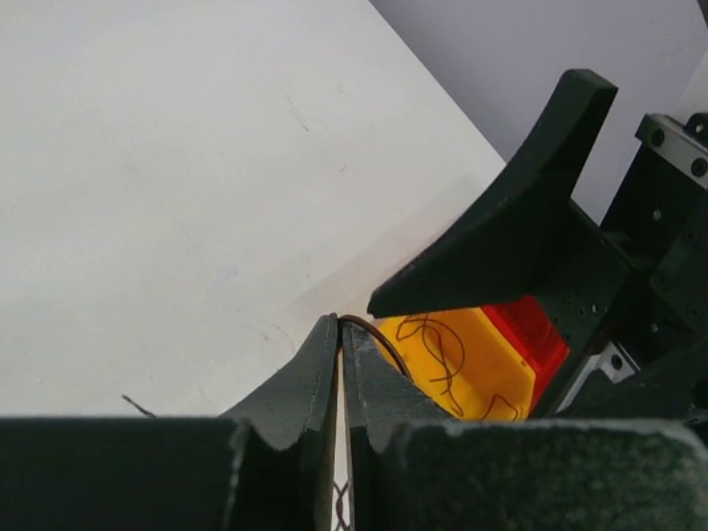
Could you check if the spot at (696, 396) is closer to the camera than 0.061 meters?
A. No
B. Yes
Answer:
A. No
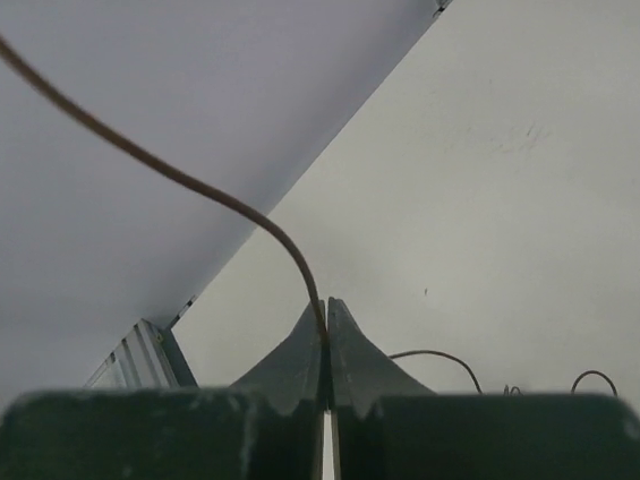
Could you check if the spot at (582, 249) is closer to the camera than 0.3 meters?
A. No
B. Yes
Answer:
A. No
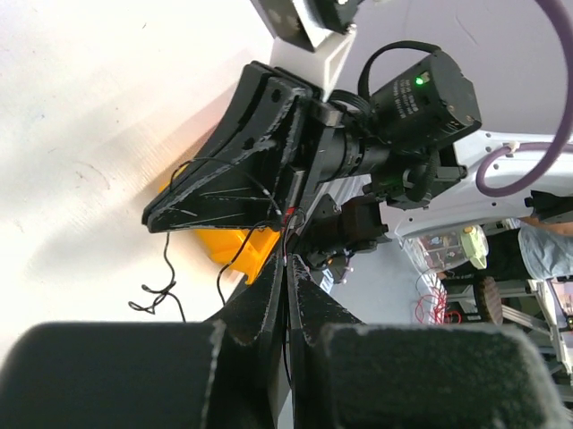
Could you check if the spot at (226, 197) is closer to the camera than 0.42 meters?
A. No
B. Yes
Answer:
B. Yes
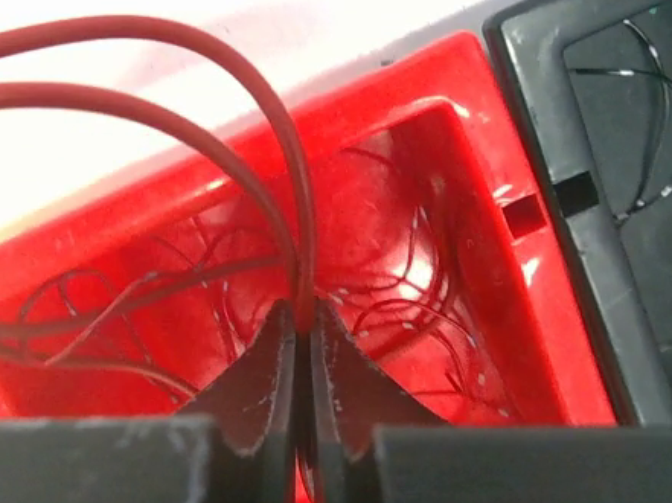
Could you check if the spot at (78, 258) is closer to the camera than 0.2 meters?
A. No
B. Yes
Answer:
B. Yes
